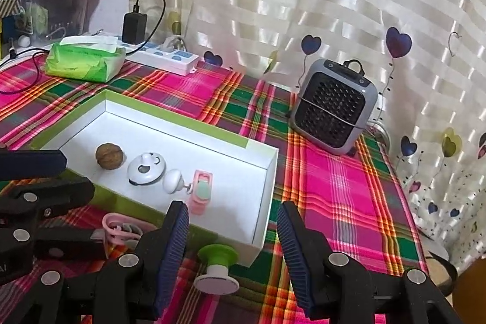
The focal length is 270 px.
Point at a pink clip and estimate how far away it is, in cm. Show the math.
Pixel: (201, 187)
Opposite edges: (197, 214), (204, 171)
Span in pixels = √((204 - 197)² + (214 - 171)²) = 44 px
Actual span ≈ 4.5 cm
Depth = focal length · actual span / span in pixels = 270 · 4.5 / 44 = 27.6 cm
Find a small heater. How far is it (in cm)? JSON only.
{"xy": [337, 99], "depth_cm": 37.9}
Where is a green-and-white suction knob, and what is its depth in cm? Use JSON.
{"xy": [215, 282], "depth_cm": 17.7}
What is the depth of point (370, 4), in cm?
44.3
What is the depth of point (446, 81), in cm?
42.1
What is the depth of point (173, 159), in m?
0.311
